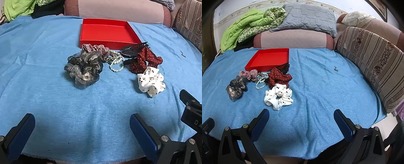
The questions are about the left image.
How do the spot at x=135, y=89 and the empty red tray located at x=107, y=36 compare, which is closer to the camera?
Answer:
The spot at x=135, y=89 is the nearer one.
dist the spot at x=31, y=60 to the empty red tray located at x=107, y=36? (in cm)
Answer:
They're about 32.3 cm apart.
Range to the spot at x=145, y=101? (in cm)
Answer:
26.6 cm or so.
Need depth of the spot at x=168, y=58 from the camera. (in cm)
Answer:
The camera is 41.3 cm from the spot at x=168, y=58.
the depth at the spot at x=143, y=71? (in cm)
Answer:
30.3 cm or so.
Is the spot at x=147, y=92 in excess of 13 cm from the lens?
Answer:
yep
